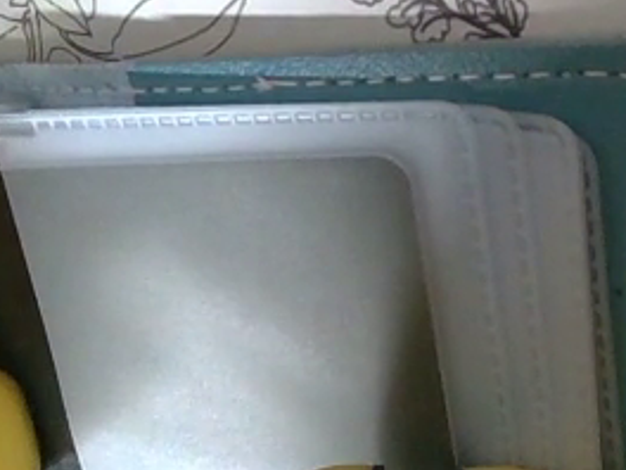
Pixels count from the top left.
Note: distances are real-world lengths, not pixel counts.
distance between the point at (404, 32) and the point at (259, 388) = 1.7 inches
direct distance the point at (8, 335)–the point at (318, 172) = 2.1 inches
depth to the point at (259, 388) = 4.0 inches
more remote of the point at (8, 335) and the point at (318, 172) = the point at (8, 335)
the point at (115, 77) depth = 4.0 inches
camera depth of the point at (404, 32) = 3.2 inches
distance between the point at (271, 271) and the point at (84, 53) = 1.3 inches
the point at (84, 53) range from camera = 4.1 inches
